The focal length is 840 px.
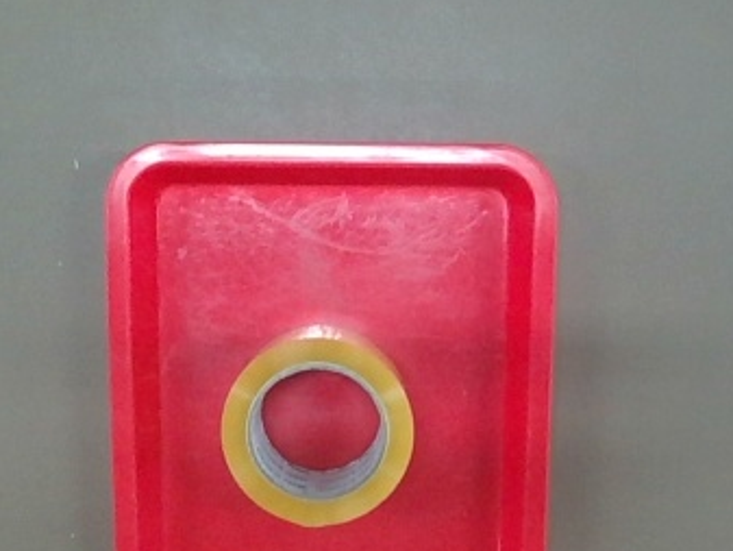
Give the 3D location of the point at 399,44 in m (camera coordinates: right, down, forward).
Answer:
(0.020, -0.140, 0.515)

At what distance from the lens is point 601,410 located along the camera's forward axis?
533 mm

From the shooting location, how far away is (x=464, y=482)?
53.6 centimetres

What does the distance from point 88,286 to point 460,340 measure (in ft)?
0.772

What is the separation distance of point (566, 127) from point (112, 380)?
315mm

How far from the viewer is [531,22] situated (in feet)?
1.688

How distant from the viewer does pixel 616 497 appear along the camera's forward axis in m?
0.538

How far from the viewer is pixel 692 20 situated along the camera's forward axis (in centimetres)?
51.5

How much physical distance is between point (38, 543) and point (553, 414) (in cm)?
34.3

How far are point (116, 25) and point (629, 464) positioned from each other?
42.2 cm

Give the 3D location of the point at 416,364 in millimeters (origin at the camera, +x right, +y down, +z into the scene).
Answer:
(32, 56, 530)

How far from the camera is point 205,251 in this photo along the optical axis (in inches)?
20.60

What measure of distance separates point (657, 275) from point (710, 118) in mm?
101

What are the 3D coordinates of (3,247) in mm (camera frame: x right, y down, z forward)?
(-226, -17, 523)

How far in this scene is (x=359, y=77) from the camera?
1.695 feet

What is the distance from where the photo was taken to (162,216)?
52.0 centimetres

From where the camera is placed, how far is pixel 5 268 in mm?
525

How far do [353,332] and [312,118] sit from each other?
0.439ft
